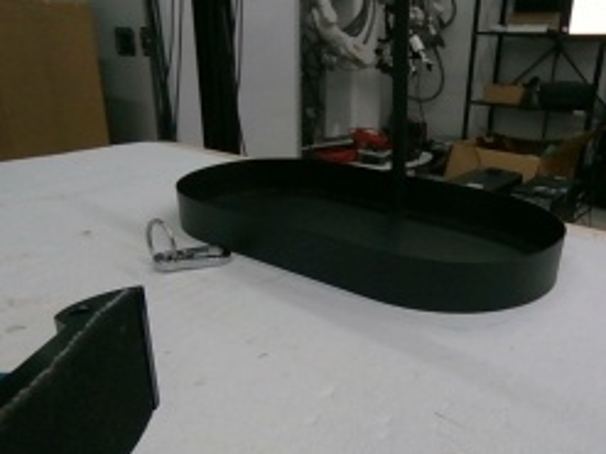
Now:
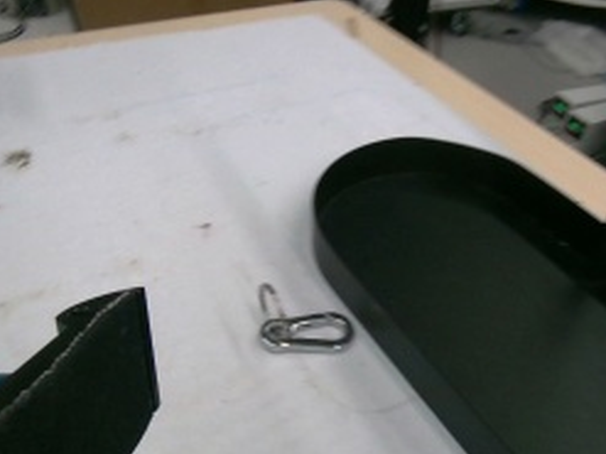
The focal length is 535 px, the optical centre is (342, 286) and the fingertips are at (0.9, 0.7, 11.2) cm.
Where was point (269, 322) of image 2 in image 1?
[159, 254]
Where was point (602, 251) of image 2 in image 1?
[396, 195]
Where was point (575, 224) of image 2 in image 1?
[370, 183]
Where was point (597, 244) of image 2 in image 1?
[392, 191]
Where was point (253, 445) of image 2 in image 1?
[166, 310]
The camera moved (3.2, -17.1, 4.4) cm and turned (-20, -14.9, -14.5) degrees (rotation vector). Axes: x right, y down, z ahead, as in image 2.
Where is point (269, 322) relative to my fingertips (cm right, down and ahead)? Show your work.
Match in image 1: (159, 254)
Lens distortion: small
Without the rotation = (159, 254) rotated by (20, 14.9, 14.5) degrees = (333, 31)
Shift in y = 31 - 322 = -291 px
Pixels from centre = 31 - 286 = -255 px
Depth = (focal length × move down - pixels from centre × move ahead) / shift = (535 × (-17.1) - (-255) × 4.4) / (-291) = (-9148.5 - (-1122)) / (-291) = -8026.5 / (-291) = 27.6 cm
Right of the camera = (x - centre x) × depth / focal length = (269 - 342) × 27.6 / 535 = -3.8 cm
Down from the camera = (y - centre y) × depth / focal length = (322 - 286) × 27.6 / 535 = 1.9 cm
Offset = (right, down, depth) - fingertips = (-3.8, 1.9, 27.6) - (0.9, 0.7, 11.2) = (-4.7, 1.2, 16.4) cm
Between the fingers? no
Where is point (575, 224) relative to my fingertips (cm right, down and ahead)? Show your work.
Match in image 1: (370, 183)
Lens distortion: small
Without the rotation = (370, 183) rotated by (20, 14.9, 14.5) degrees = (588, -13)
Shift in y = -13 - 224 = -237 px
Pixels from centre = -13 - 286 = -299 px
Depth = (focal length × move down - pixels from centre × move ahead) / shift = (535 × (-17.1) - (-299) × 4.4) / (-237) = (-9148.5 - (-1315.6)) / (-237) = -7832.9 / (-237) = 33.1 cm
Right of the camera = (x - centre x) × depth / focal length = (575 - 342) × 33.1 / 535 = 14.4 cm
Down from the camera = (y - centre y) × depth / focal length = (224 - 286) × 33.1 / 535 = -3.8 cm
Offset = (right, down, depth) - fingertips = (14.4, -3.8, 33.1) - (0.9, 0.7, 11.2) = (13.5, -4.5, 21.9) cm
Between the fingers? no
